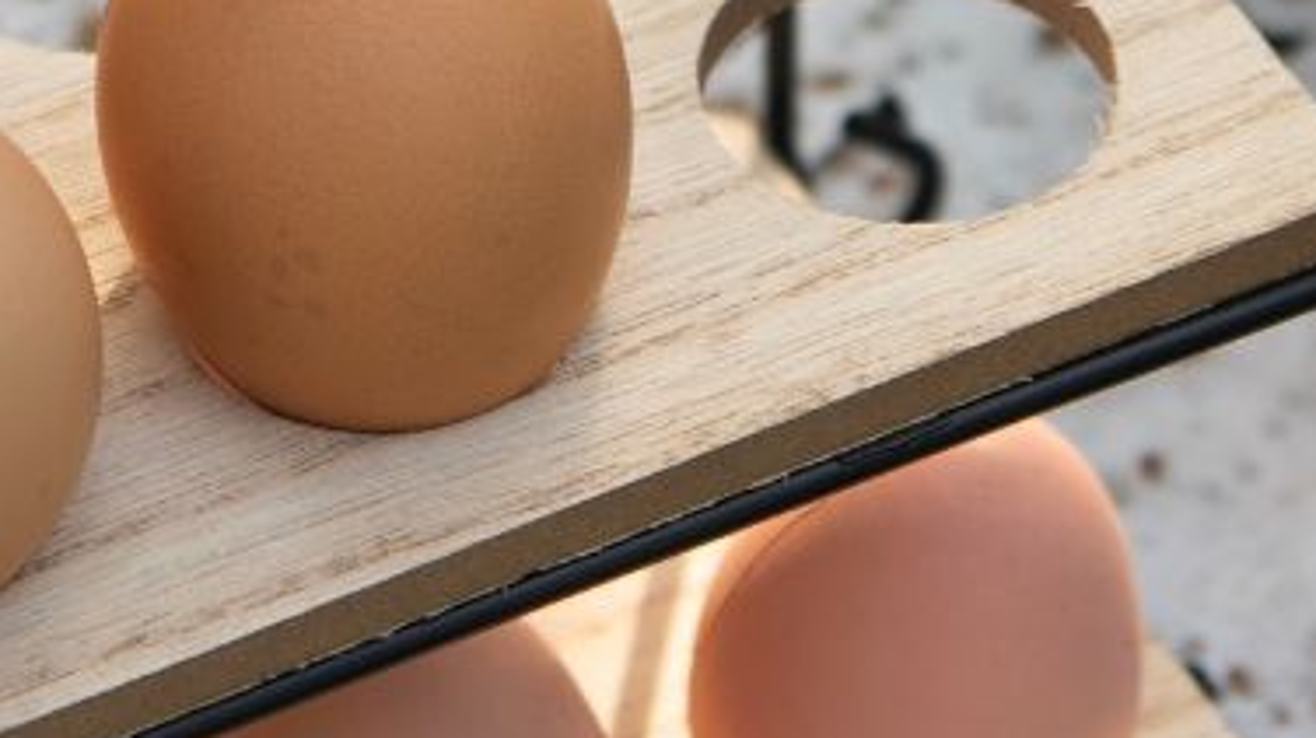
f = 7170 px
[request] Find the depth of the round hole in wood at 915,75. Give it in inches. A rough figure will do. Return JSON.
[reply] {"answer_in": 29}
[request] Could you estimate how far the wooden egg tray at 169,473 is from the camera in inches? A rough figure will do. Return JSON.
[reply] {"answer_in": 22}
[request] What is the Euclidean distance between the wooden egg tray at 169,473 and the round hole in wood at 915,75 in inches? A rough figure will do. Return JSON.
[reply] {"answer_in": 8}
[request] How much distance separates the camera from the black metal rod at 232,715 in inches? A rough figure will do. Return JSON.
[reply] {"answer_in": 21}
